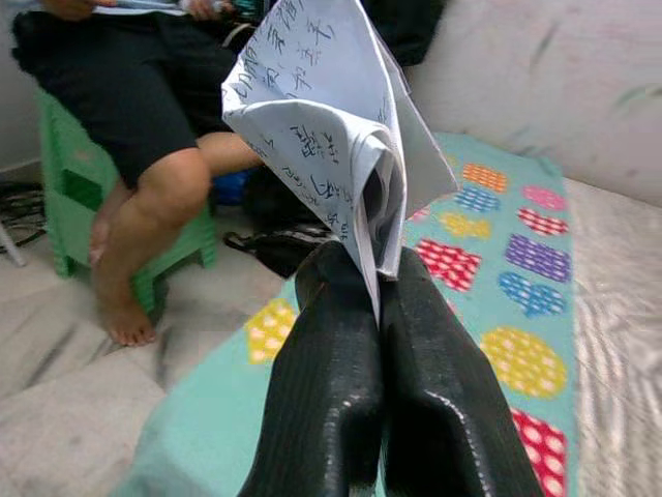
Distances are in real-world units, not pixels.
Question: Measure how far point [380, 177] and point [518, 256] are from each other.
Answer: 34.6 in

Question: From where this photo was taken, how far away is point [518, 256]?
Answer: 34.3 in

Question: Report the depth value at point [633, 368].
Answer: 26.0 in

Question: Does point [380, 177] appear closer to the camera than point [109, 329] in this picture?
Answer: yes

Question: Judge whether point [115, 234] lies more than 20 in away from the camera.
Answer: yes

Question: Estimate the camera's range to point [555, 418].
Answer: 21.7 in

